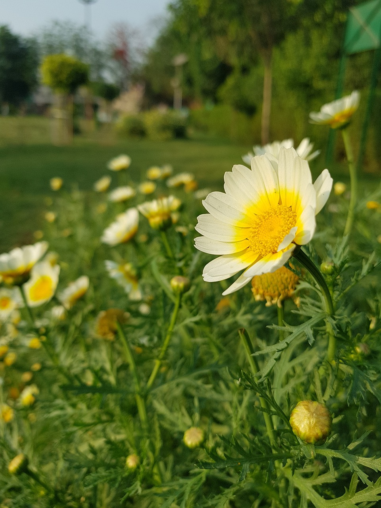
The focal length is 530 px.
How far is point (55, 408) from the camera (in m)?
0.30
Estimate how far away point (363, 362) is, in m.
0.21
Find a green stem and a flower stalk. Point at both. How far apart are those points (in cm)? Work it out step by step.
Green stem: at (254, 372), depth ≈ 21.2 cm
Flower stalk: at (326, 297), depth ≈ 19.2 cm
Difference across the image ≈ 4.0 cm
Depth difference = 21.2 - 19.2 = 2.0 cm
Distance = √(difference across the image² + depth difference²) = √(4.0² + 2.0²) = 4.5 cm
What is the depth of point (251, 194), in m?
0.21
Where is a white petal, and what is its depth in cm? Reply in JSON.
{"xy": [219, 246], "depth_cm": 20.3}
